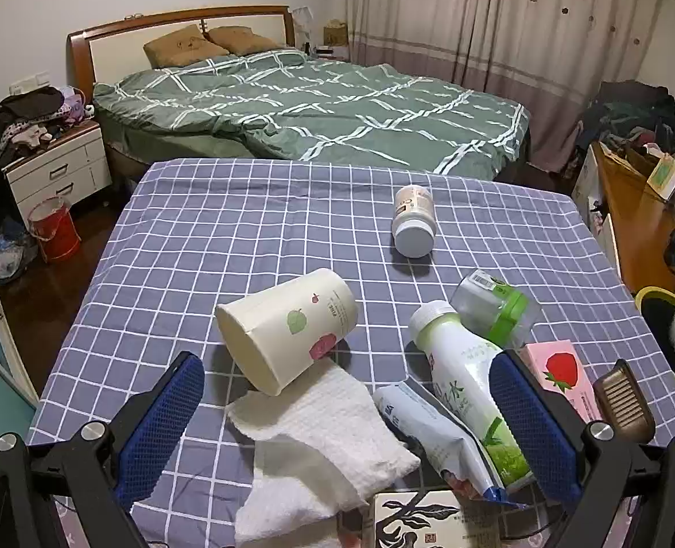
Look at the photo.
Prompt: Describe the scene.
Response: A table with a checked cloth stands in a bedroom, holding a tipped paper cup, bottles, a crumpled paper towel, a pink box and other small items. Behind it is a bed with a green and white patterned cover, next to a curtain. Two dark gripper fingers with blue pads reach in from the bottom corners.

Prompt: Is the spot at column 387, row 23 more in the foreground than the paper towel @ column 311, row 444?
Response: No.

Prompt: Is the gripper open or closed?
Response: The gripper is open.

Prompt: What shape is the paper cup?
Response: A tapered cylinder

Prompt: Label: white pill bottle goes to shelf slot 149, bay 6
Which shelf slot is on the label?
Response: Slot 149

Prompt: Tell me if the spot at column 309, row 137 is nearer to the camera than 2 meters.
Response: Yes.

